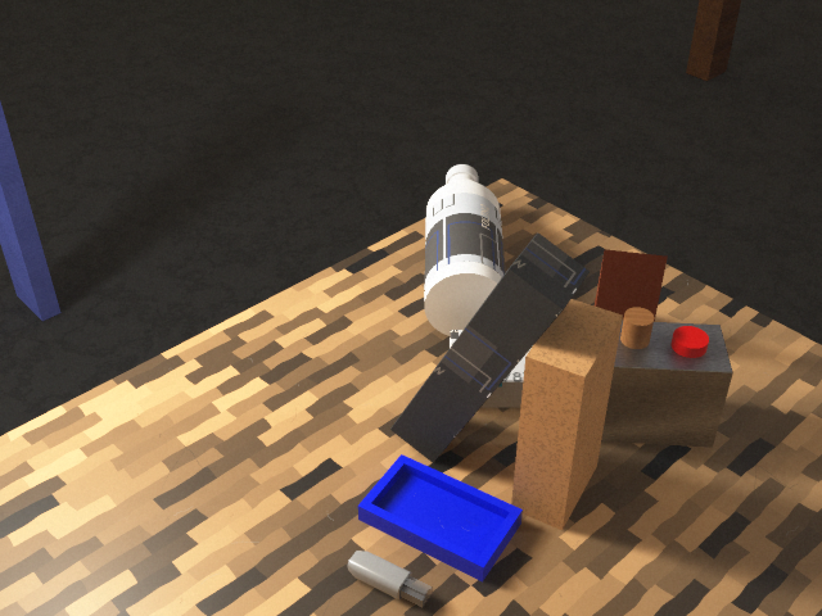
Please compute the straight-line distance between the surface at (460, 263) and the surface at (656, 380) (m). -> 0.178
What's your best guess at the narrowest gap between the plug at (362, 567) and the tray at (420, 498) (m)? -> 0.023
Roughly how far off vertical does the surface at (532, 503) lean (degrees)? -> 0
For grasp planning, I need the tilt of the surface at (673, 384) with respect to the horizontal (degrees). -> 90
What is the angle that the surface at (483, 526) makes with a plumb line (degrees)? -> 90
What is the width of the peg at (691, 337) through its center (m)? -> 0.024
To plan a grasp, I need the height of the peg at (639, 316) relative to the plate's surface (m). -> 0.021
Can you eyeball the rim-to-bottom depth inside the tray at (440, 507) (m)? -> 0.008
